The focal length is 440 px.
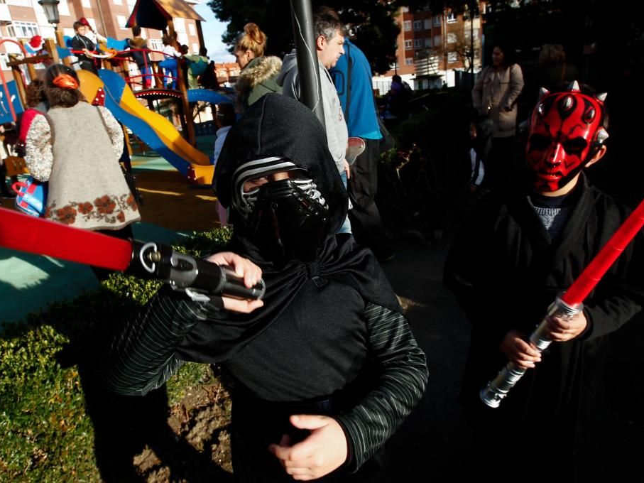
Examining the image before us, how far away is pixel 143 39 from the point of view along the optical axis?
1144 centimetres

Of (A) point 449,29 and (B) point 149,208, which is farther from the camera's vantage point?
(A) point 449,29

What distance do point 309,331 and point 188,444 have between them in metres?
2.02

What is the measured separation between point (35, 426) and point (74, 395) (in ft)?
0.70

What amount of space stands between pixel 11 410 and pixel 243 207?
1.64 metres

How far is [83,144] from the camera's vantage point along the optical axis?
3596 millimetres

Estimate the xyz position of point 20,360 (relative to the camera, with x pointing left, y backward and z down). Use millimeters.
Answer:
(1470, -2143, 581)

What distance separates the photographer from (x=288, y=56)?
3.60 meters

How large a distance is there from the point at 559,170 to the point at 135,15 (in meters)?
13.2

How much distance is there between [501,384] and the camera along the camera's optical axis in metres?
1.67

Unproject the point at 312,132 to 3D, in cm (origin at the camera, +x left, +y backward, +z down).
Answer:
(3, -134, -33)

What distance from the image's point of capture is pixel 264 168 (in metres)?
1.27

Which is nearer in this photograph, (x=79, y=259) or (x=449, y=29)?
(x=79, y=259)

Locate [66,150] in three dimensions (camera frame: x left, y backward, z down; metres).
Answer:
(2.05, -3.53, -0.73)

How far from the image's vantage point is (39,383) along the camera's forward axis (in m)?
2.12

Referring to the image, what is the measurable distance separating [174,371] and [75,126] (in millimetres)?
2890

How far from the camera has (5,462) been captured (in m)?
2.00

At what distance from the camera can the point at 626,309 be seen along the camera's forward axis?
70.8 inches

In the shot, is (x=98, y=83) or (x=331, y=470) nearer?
(x=331, y=470)

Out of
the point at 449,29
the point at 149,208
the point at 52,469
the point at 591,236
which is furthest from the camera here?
the point at 449,29

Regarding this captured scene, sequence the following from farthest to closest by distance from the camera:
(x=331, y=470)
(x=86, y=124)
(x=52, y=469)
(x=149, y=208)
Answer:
(x=149, y=208)
(x=86, y=124)
(x=52, y=469)
(x=331, y=470)

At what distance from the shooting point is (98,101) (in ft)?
24.1

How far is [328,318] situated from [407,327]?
287 millimetres
